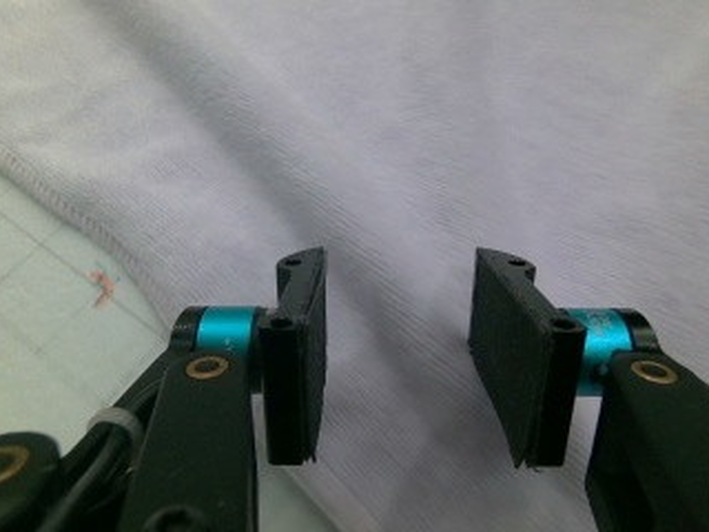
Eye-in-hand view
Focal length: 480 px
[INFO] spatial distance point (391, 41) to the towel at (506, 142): 5.9 cm
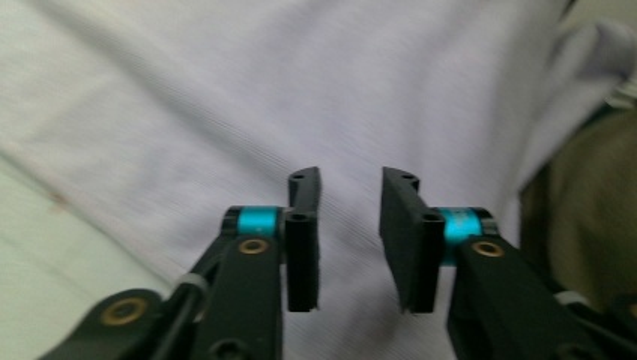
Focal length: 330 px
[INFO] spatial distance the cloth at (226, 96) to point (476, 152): 13.0 cm
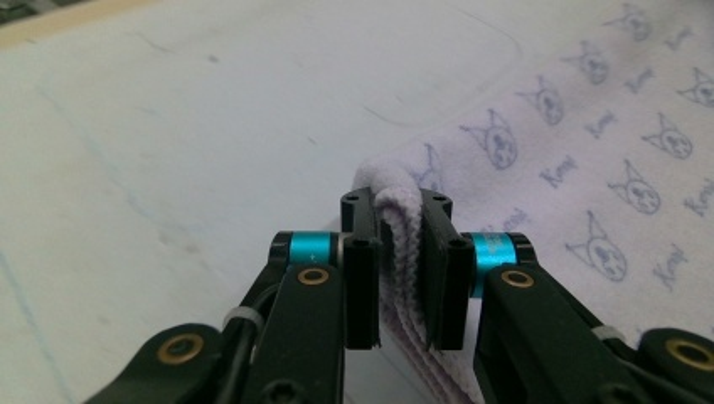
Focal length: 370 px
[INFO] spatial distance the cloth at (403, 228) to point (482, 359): 3.8 cm
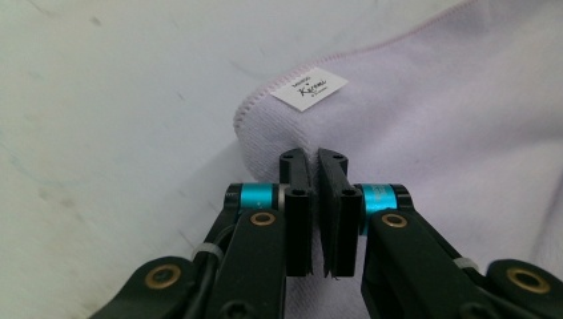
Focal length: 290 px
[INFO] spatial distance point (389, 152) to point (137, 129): 14.5 cm
